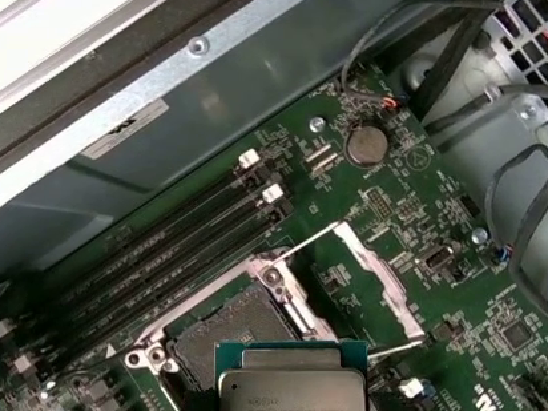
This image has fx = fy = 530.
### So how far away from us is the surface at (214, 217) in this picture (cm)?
27.1

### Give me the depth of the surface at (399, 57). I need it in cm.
29.2

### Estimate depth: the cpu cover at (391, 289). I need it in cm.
25.6

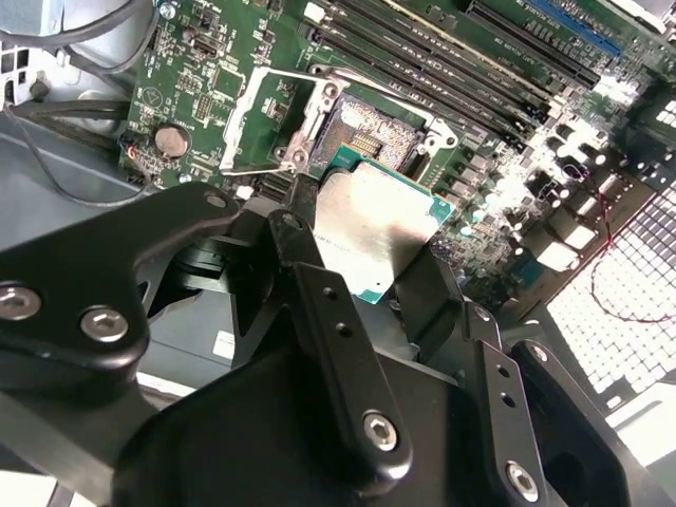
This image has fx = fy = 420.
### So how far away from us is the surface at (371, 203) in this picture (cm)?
14.5

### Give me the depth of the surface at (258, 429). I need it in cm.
6.4

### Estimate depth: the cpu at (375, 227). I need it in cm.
14.9

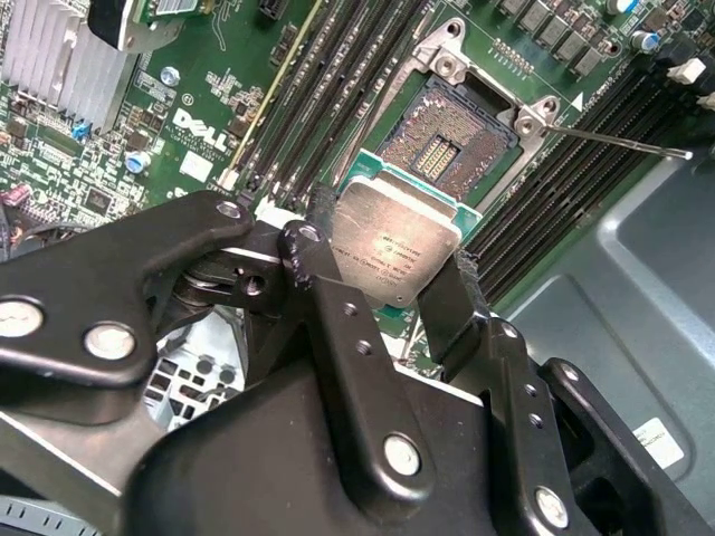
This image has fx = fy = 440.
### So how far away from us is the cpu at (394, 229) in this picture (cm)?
14.0

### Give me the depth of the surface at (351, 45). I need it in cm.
18.5

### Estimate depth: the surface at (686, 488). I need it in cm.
13.9

